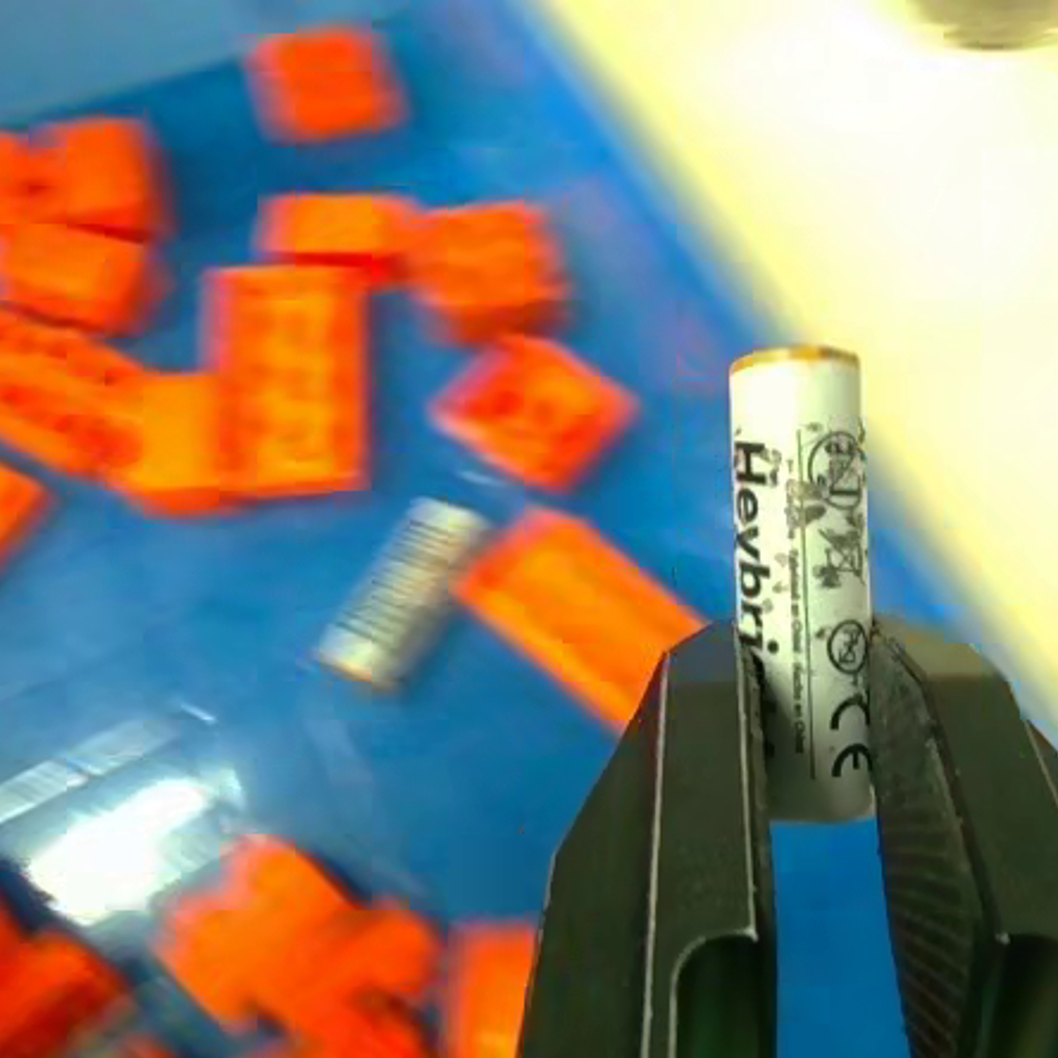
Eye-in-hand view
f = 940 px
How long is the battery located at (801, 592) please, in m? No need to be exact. Probably 0.05 meters.
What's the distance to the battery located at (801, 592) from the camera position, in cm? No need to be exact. Close to 9 centimeters.
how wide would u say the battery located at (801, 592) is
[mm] About 13 millimeters across.
